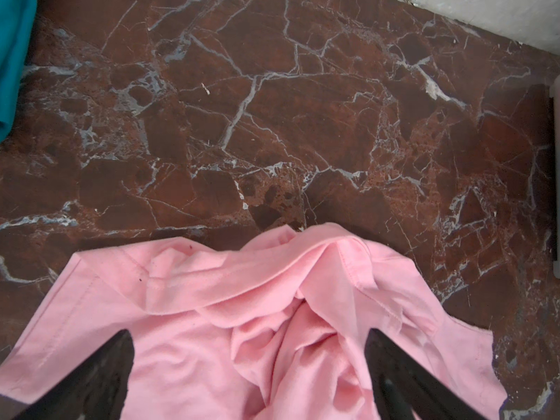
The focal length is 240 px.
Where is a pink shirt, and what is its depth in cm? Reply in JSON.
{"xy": [248, 326], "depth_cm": 18.5}
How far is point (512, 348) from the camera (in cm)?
28.1
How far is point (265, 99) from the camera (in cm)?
24.0
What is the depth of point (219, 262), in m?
0.18
